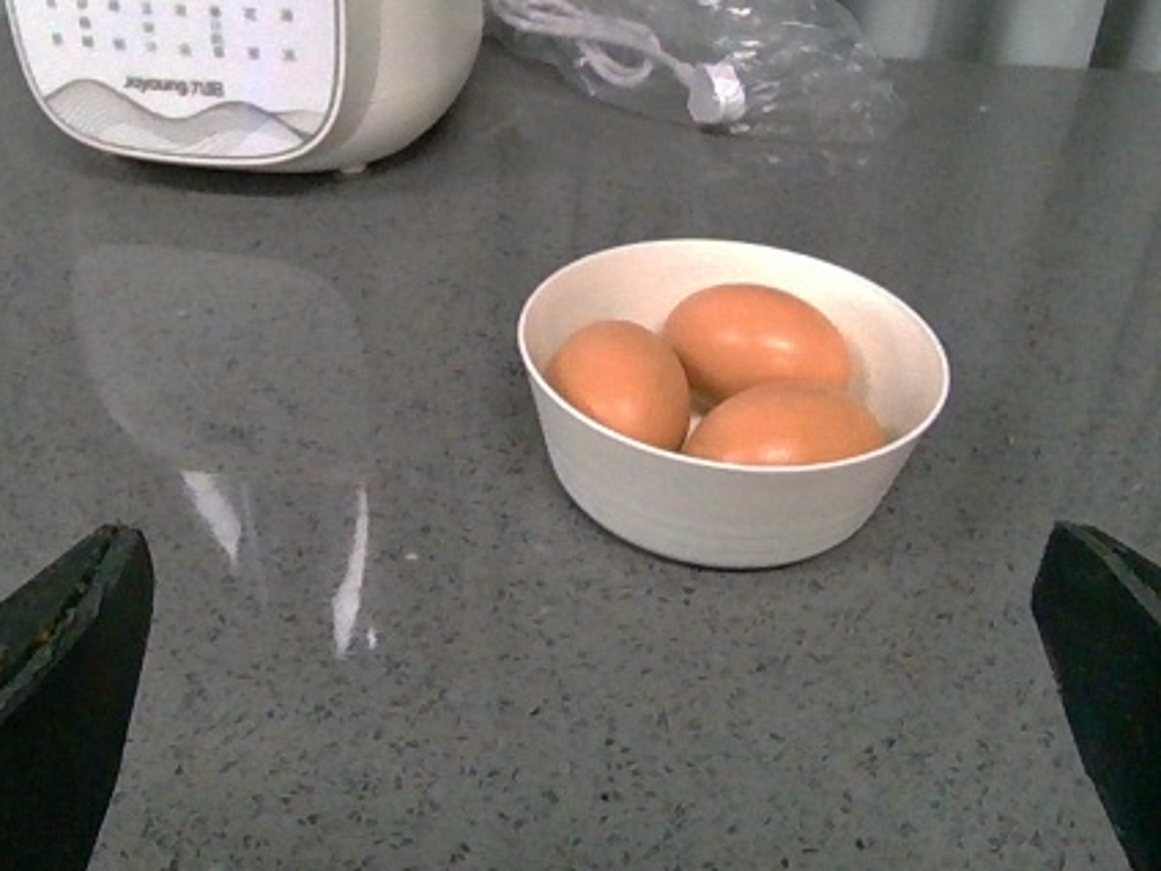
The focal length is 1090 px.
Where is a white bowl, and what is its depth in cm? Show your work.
Location: (716, 516)
Endpoints: (520, 352), (910, 450)
Apparent size = sqrt((910 - 520)^2 + (450 - 352)^2) = 402 px
Real size ≈ 10.4 cm
Distance = focal length * real size / apparent size = 1090 * 10.4 / 402 = 28.2 cm
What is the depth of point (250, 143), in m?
0.463
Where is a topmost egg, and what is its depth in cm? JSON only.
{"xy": [740, 338], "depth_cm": 32.6}
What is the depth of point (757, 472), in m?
0.258
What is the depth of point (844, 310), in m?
0.334
